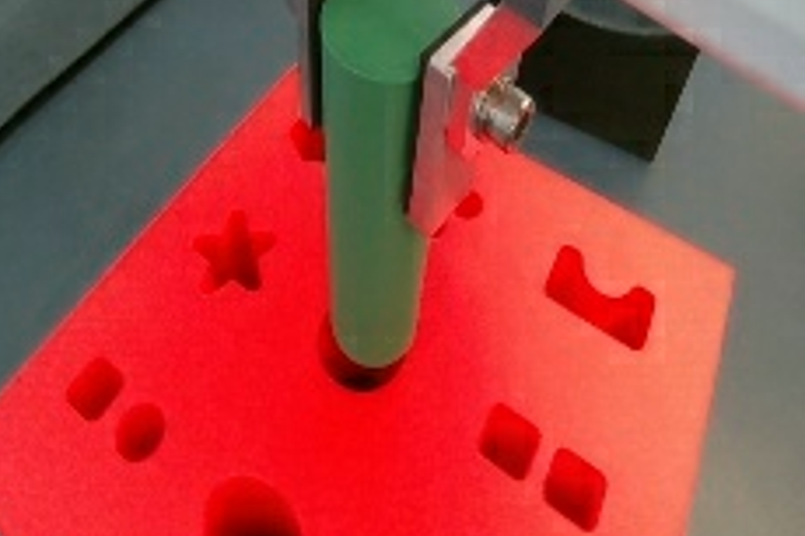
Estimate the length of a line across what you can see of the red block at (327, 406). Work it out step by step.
Real size ≈ 24.7 cm
Opposite edges: (41, 351), (693, 478)
Apparent size = √((693 - 41)² + (478 - 351)²) = 664 px
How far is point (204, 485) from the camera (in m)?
0.19
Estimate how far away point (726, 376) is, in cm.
26.4
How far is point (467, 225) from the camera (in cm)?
24.7
